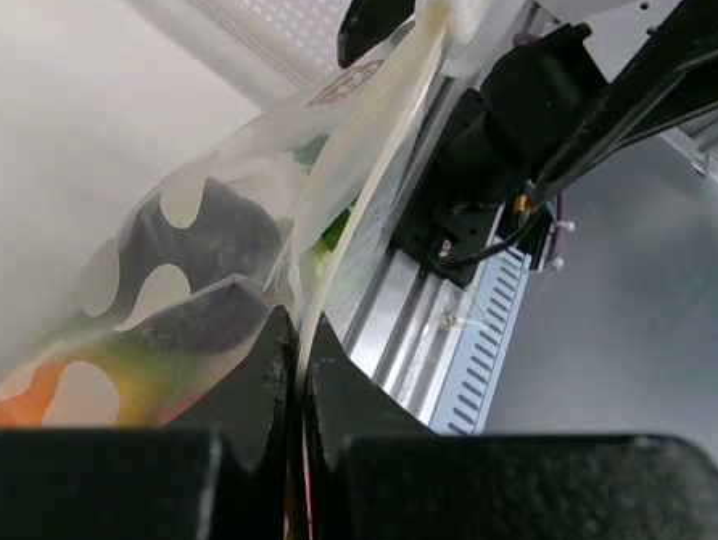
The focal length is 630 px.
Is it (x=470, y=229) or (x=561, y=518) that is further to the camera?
(x=470, y=229)

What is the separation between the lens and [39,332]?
333mm

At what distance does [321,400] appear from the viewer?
9.2cm

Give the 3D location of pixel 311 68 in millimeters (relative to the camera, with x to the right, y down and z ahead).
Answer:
(-38, -162, 498)

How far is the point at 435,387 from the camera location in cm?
44.6

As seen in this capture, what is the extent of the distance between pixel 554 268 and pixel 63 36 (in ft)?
1.402

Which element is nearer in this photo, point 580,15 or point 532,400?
point 532,400

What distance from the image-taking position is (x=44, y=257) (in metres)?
0.350

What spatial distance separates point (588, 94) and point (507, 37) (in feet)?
0.956

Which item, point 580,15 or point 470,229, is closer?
point 470,229

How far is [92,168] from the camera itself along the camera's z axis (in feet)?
1.264

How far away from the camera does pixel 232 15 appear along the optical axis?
19.30 inches

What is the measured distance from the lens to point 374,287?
45.5 cm

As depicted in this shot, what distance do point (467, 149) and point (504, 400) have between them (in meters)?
0.191

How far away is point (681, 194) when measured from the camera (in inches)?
27.50

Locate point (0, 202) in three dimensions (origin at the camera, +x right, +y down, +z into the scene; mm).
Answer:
(-210, -40, 349)

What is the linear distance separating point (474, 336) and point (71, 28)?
36.4 centimetres
